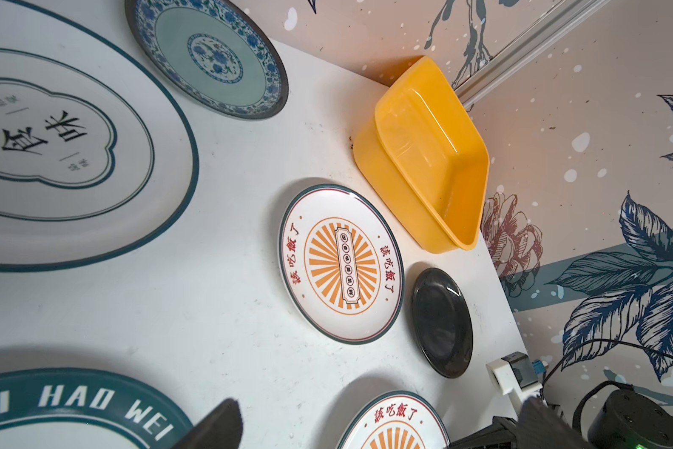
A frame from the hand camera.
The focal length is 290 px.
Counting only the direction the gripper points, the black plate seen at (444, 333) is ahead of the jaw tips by 27.1 centimetres.
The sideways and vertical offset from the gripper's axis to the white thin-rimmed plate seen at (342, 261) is 4.0 centimetres to the left and 8.1 centimetres down.
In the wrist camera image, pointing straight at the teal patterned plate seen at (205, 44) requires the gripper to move up.
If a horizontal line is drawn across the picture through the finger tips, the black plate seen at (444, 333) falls above it.
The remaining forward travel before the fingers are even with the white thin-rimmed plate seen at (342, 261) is 24.1 centimetres.
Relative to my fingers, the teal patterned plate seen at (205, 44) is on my left.
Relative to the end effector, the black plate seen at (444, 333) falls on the right.
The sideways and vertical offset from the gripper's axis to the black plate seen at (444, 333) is 10.4 centimetres to the right and 21.7 centimetres down.
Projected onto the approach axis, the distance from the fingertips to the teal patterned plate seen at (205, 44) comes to 30.2 centimetres.
